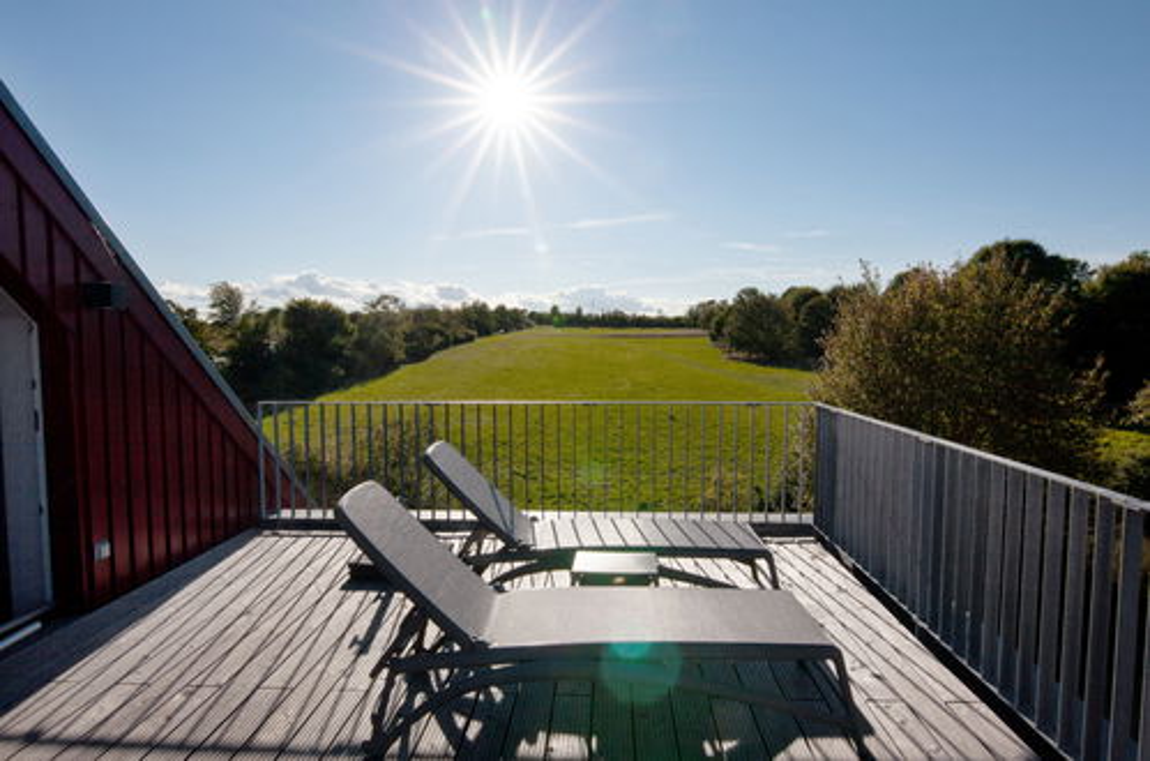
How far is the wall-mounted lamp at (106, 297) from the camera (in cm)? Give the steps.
Opposite edges: (79, 294), (126, 296)
Actual size ≈ 28.7 cm
Size in the image = √((126 - 79)² + (296 - 294)²) = 47 px
Focal length ≈ 650 px
Depth = focal length × actual size / size in the image = 650 × 28.7 / 47 = 396.9 cm
